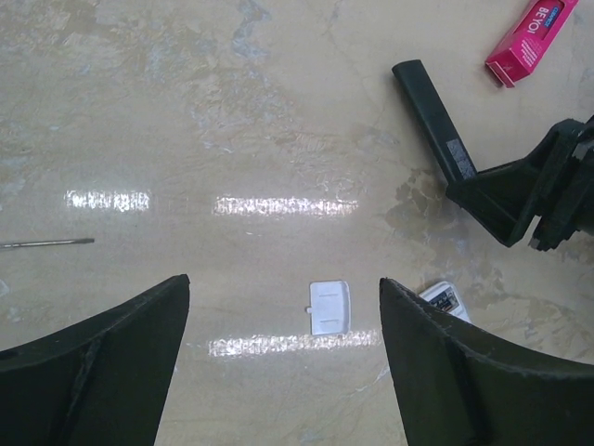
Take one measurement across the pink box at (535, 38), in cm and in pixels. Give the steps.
Real span ≈ 4.4 cm
Endpoints: (517, 23), (548, 48)
Apparent span = √((548 - 517)² + (48 - 23)²) = 40 px
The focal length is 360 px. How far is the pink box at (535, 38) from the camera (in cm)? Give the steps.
Depth = focal length × real span / apparent span = 360 × 4.4 / 40 = 39.6 cm
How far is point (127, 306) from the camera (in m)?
0.107
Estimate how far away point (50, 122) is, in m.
0.275
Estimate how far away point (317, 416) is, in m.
0.323
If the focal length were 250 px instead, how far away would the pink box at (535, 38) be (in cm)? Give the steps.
Depth = focal length × real span / apparent span = 250 × 4.4 / 40 = 27.5 cm
